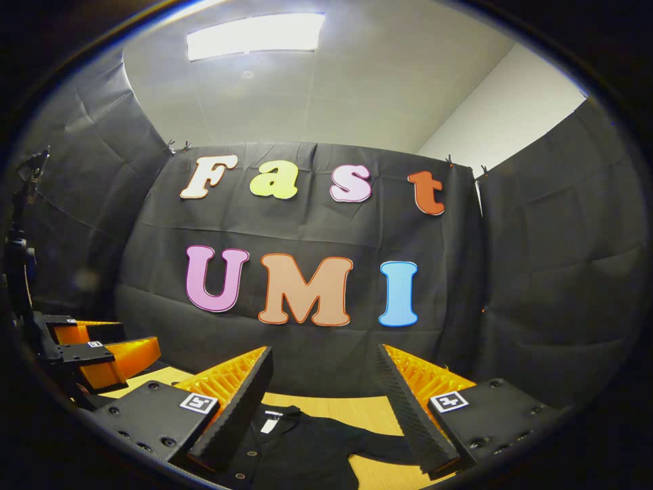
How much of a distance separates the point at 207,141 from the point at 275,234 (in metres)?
2.295

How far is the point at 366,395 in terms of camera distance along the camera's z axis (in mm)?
670

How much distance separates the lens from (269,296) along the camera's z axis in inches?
31.54

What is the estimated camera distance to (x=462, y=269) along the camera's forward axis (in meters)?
0.881

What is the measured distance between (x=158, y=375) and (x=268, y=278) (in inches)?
27.27

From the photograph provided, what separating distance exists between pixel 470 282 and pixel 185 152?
173.6 centimetres

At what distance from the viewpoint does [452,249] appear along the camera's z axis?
2.967 feet

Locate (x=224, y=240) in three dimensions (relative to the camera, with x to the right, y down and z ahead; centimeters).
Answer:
(-42.2, -3.0, 86.5)

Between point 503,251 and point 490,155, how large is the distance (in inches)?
36.15

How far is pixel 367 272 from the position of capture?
0.861 m

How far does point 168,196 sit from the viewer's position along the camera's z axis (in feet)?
3.061

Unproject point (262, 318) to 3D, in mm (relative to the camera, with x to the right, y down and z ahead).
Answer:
(-236, 304, 769)

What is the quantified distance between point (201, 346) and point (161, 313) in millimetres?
249

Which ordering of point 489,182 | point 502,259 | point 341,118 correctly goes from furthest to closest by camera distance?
point 341,118 → point 489,182 → point 502,259

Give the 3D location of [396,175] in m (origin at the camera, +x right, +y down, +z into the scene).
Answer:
(0.357, -0.406, 1.061)

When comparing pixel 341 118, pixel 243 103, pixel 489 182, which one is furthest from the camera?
pixel 341 118

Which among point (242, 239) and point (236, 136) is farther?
point (236, 136)

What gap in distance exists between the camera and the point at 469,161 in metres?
1.449

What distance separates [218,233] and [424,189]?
0.994 meters

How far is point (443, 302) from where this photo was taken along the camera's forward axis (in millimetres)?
810

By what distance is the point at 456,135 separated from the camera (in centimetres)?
164.6

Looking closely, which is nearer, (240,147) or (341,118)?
(240,147)

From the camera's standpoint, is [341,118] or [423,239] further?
[341,118]
